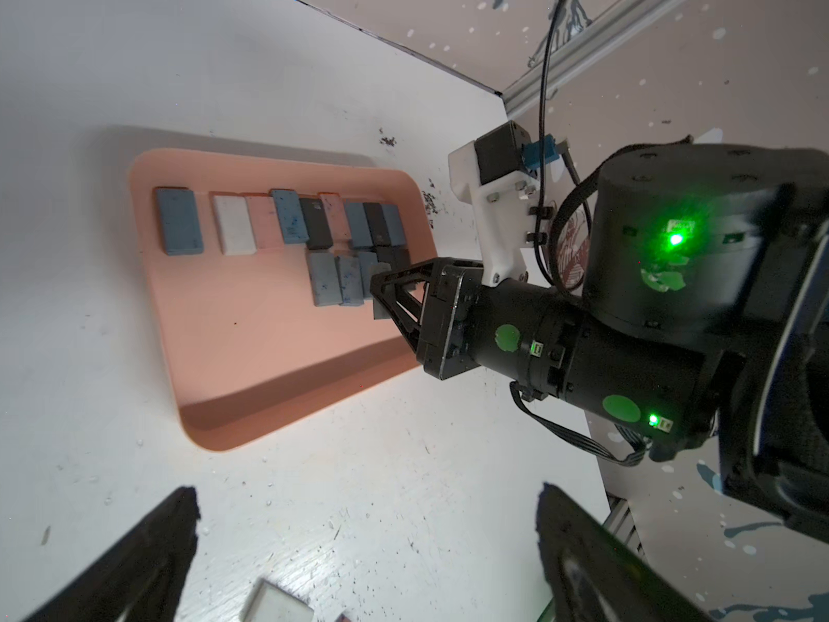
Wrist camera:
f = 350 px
how far left or right do the fingers have to go to be in line with the white eraser at (237, 238)
A: right by 10.0 cm B: left by 10.0 cm
B
The grey-blue eraser at (175, 199): still ahead of the fingertips after they advance 40 cm in the direction they face?
A: Yes B: No
B
Would a 9 cm advance of the TCP along its approach vector fall short of the white eraser at (237, 238)?
A: No B: Yes
B
Move the jaws to point at the grey-blue eraser at (175, 199): how far each way?
A: left by 13.7 cm, down by 3.7 cm B: right by 13.7 cm, up by 3.7 cm C: left by 13.7 cm, up by 3.7 cm D: right by 13.7 cm, down by 3.7 cm
C
